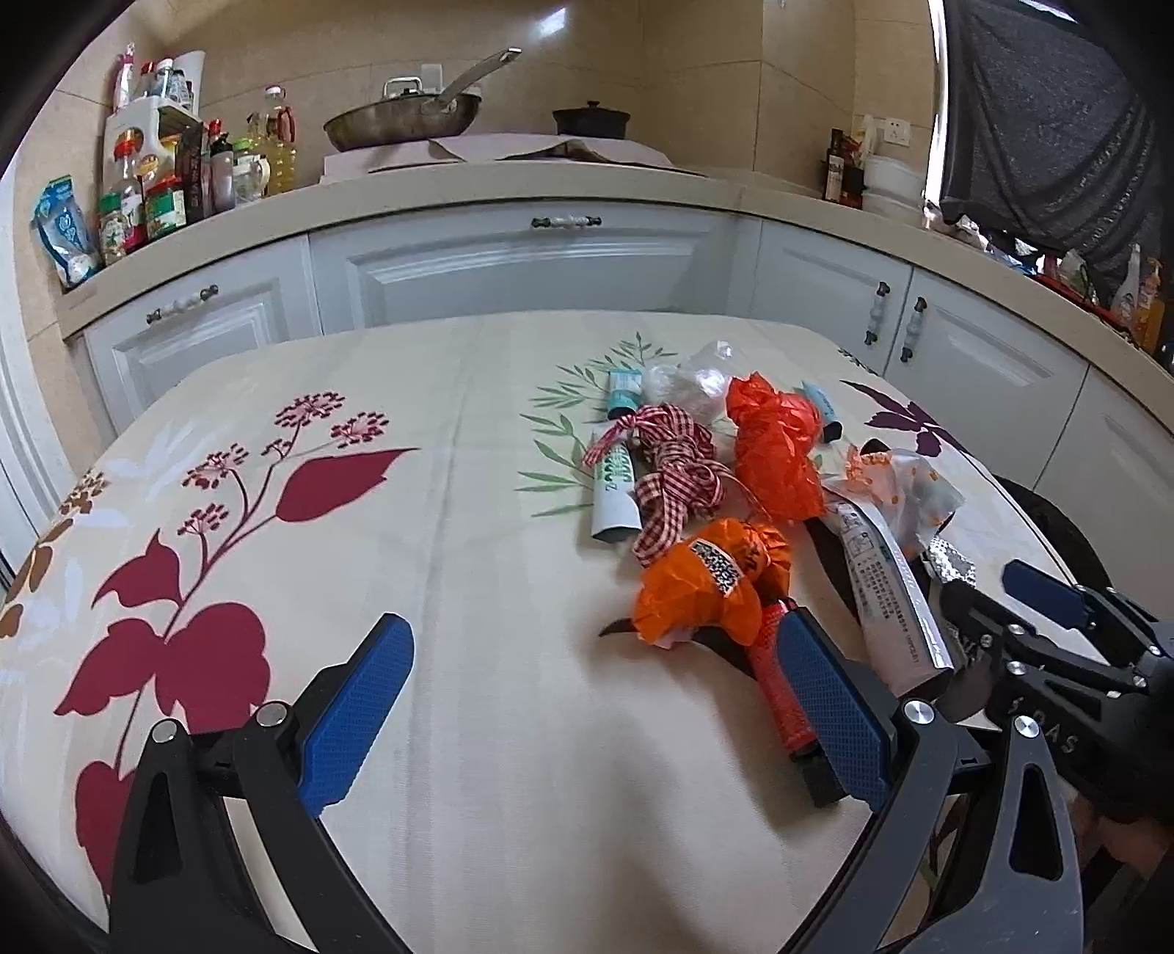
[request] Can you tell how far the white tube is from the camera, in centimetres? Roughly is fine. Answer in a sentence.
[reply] The camera is 14 centimetres from the white tube.
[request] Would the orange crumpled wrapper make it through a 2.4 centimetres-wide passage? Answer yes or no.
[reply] No
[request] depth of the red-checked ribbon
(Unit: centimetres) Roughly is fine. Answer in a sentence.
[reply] Its depth is about 20 centimetres.
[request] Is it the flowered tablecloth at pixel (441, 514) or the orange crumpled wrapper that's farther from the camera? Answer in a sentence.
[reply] The flowered tablecloth is the farther one.
